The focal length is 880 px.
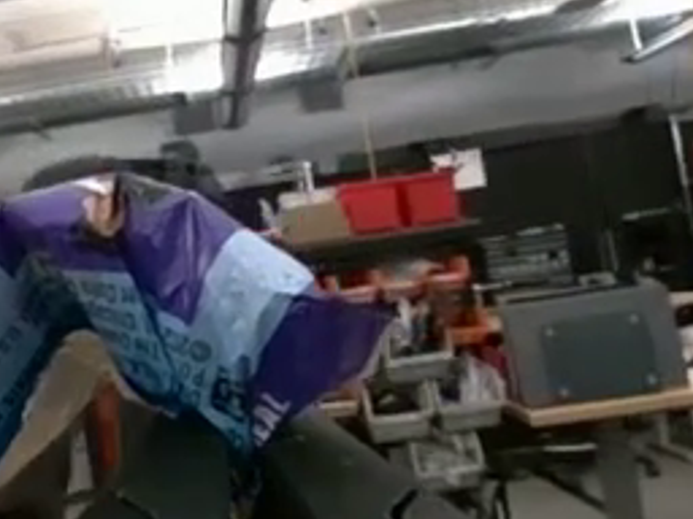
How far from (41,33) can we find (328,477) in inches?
179.76

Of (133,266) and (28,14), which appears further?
(28,14)

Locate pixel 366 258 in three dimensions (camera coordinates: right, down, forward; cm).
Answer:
(3.6, -0.3, 211.4)

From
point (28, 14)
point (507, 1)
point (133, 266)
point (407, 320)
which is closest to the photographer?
point (133, 266)

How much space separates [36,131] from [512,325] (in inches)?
131.05

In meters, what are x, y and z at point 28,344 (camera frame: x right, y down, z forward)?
(-0.043, 0.012, 0.114)

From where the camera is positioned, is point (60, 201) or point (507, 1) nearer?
point (60, 201)

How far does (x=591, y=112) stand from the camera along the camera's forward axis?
488.0 cm

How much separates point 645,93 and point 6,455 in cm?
511.4

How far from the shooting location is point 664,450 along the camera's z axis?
4.118 meters

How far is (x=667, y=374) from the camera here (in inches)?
85.03

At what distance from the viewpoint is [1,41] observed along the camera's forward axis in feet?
13.771

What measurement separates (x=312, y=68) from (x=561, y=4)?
1.257 metres

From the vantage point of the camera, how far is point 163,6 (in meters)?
4.296

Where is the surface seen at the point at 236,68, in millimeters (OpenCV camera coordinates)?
(-590, -1013, 4631)

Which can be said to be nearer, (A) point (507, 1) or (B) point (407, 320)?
(B) point (407, 320)

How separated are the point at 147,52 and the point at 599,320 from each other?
3.142 metres

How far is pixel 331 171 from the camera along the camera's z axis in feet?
15.529

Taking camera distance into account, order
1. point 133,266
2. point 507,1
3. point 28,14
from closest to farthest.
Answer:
point 133,266 → point 28,14 → point 507,1

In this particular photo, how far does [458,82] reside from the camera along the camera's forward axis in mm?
4864

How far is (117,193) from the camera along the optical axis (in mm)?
103

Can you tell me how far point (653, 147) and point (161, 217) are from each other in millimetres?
4828

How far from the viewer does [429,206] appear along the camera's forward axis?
212.7 cm
